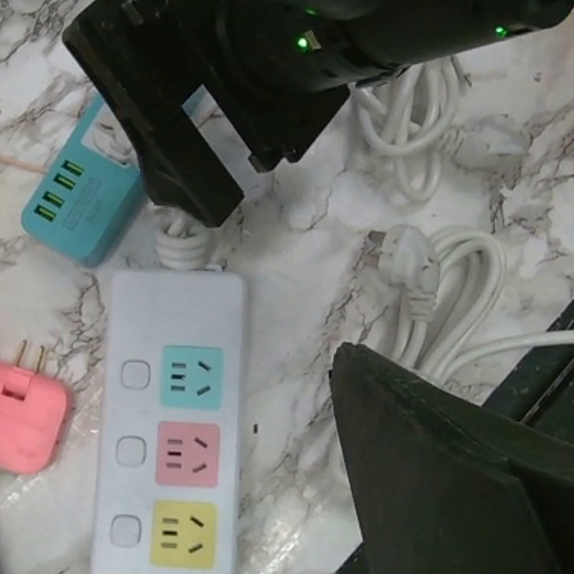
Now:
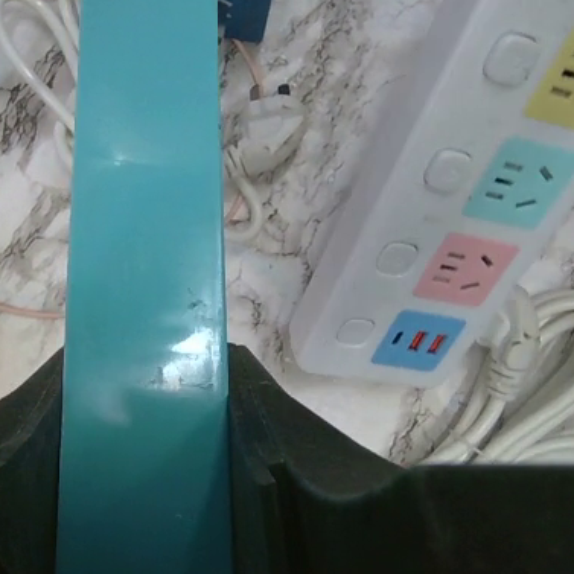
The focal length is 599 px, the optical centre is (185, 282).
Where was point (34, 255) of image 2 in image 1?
[43, 123]
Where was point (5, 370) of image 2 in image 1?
[2, 215]
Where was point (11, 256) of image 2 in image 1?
[24, 122]
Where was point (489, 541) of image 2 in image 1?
on the gripper
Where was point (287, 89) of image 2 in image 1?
hidden
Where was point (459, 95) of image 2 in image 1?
out of view
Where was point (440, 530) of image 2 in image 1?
on the gripper
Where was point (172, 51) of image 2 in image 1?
out of view
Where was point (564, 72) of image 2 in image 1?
out of view
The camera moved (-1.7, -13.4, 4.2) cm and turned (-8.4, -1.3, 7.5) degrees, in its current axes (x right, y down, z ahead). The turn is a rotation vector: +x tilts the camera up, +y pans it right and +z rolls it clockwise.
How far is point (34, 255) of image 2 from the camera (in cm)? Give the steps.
Match in image 1: (43, 123)
Lens distortion: small
Corrected for the turn = (43, 123) rotated by (8.4, 1.3, -7.5) degrees = (24, 46)
Shift in y = 46 - 255 = -209 px
Pixels from centre = 46 - 282 = -236 px
Depth = (focal length * move down - pixels from centre * move ahead) / shift = (599 * (-13.4) - (-236) * 4.2) / (-209) = (-8026.6 - (-991.2)) / (-209) = -7035.4 / (-209) = 33.7 cm
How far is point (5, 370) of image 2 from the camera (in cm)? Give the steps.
Match in image 1: (2, 215)
Lens distortion: small
Corrected for the turn = (2, 215) rotated by (8.4, 1.3, -7.5) degrees = (-1, 149)
Shift in y = 149 - 370 = -221 px
Pixels from centre = 149 - 282 = -133 px
Depth = (focal length * move down - pixels from centre * move ahead) / shift = (599 * (-13.4) - (-133) * 4.2) / (-221) = (-8026.6 - (-558.6)) / (-221) = -7468 / (-221) = 33.8 cm
